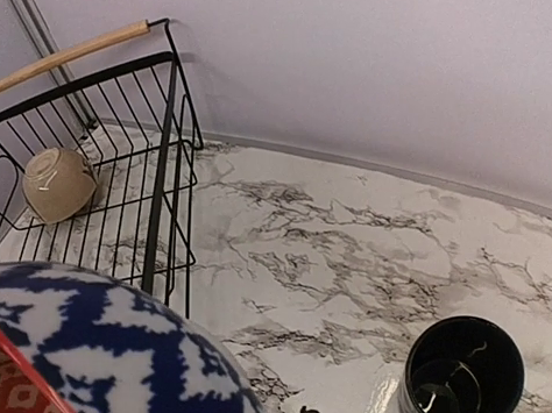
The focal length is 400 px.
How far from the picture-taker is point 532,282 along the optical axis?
1.171ft

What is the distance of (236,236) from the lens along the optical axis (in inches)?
18.09

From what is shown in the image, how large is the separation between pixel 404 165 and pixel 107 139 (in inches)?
18.86

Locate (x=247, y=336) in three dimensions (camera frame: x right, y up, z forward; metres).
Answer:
(-0.027, -0.127, 0.377)

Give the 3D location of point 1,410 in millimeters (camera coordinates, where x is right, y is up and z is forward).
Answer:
(-90, -66, 98)

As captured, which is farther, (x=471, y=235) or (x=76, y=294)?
(x=471, y=235)

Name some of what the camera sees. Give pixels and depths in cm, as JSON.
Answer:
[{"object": "mug", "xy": [464, 379], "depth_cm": 30.2}, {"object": "rack", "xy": [129, 176], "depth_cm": 56.5}, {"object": "cream bowl", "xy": [57, 182], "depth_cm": 47.1}]

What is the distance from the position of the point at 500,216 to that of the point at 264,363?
0.31 metres

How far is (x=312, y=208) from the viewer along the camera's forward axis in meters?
0.47

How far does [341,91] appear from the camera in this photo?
1.466 ft

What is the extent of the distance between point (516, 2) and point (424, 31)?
0.315ft

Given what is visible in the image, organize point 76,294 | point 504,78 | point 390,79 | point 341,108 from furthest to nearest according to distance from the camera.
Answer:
1. point 341,108
2. point 390,79
3. point 504,78
4. point 76,294

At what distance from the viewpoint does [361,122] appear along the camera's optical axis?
18.51 inches

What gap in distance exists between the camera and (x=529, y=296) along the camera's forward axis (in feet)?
1.14

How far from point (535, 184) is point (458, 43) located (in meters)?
0.20

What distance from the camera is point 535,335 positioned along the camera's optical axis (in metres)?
0.32

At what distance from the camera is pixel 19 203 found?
0.60 meters

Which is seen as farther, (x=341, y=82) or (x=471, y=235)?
(x=341, y=82)
